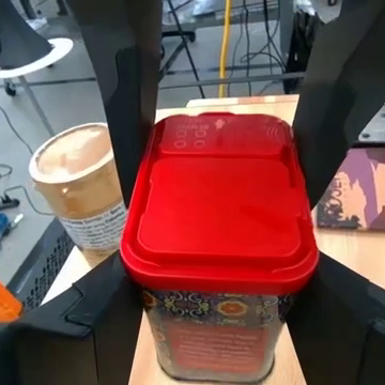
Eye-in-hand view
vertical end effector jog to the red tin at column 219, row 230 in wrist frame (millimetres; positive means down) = -21
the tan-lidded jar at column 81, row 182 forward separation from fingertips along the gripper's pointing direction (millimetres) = 176
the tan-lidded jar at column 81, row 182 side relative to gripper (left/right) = left
